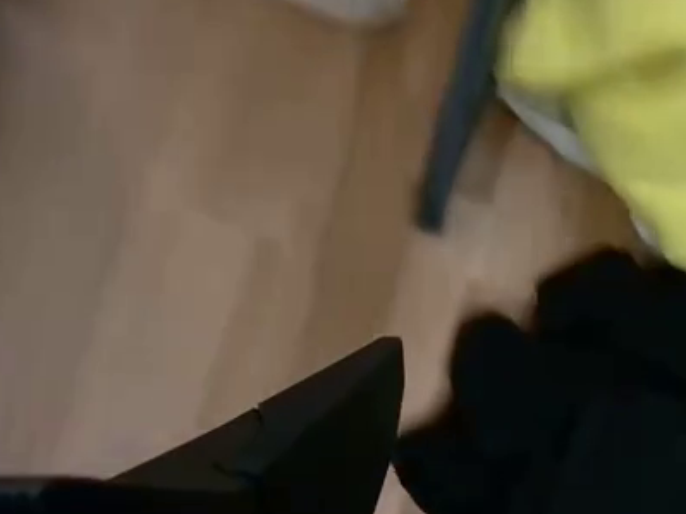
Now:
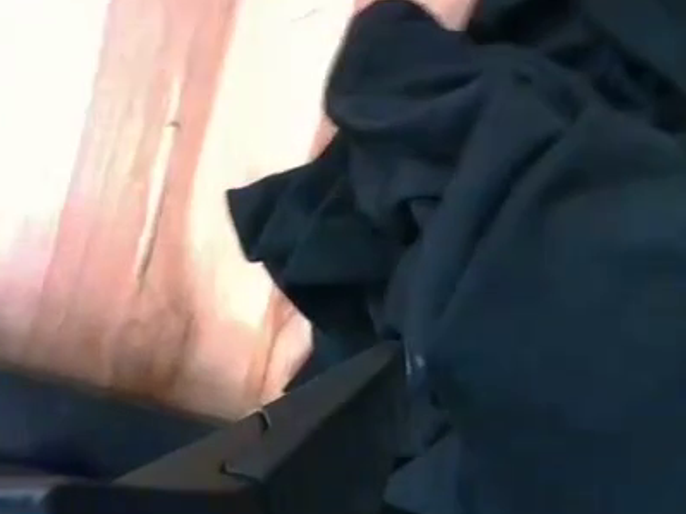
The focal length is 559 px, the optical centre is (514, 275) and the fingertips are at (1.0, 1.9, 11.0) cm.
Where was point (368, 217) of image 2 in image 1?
[487, 461]
